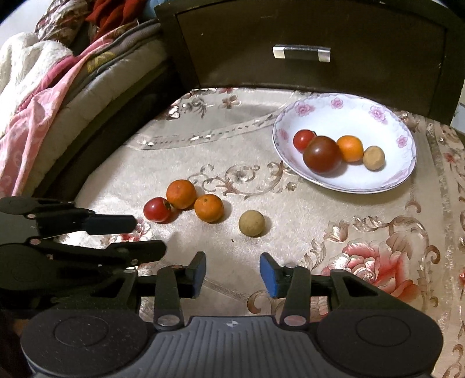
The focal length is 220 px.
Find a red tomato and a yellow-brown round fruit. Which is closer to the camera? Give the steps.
Red tomato: pixel (302, 137), depth: about 23.1 cm
Yellow-brown round fruit: pixel (250, 221), depth: about 20.4 cm
Comparison: 20.4 < 23.1
Closer: yellow-brown round fruit
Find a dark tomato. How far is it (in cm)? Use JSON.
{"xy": [322, 156], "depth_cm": 20.0}
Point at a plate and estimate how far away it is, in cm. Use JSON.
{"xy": [333, 116], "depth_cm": 26.5}
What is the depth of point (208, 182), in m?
0.27
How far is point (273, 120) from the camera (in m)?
0.31
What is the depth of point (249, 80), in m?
0.35
